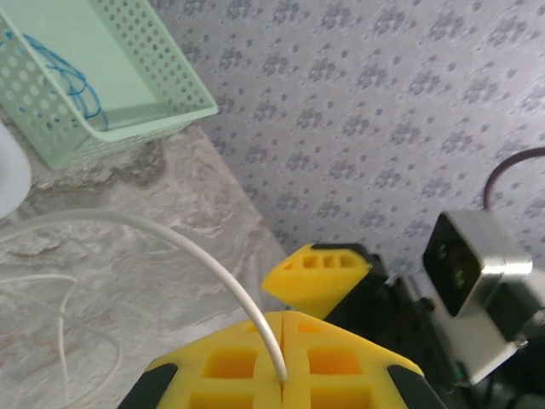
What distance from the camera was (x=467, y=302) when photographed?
5.94 inches

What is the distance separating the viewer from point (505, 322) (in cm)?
14.4

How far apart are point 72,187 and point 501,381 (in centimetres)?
39.3

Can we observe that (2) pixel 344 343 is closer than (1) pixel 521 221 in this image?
Yes

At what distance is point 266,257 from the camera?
591 millimetres

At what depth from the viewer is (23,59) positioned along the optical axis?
0.928ft

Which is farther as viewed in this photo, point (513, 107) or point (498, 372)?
point (513, 107)

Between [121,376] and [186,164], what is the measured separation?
0.315 meters

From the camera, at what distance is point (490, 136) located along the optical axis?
1.819ft

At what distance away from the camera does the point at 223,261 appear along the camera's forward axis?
0.488m

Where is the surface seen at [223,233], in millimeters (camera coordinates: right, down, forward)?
(-82, 43, 520)

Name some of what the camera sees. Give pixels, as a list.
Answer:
- thin white cable (204, 256)

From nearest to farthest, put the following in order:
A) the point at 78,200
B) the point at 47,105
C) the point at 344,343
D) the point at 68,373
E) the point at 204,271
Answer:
the point at 344,343 < the point at 68,373 < the point at 47,105 < the point at 78,200 < the point at 204,271

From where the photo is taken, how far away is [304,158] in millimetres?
655

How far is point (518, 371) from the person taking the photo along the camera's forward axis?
0.192 m

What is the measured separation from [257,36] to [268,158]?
0.733 ft

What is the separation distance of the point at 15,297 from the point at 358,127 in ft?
1.772

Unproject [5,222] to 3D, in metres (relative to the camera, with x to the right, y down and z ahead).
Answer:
(-0.228, 0.015, 0.278)
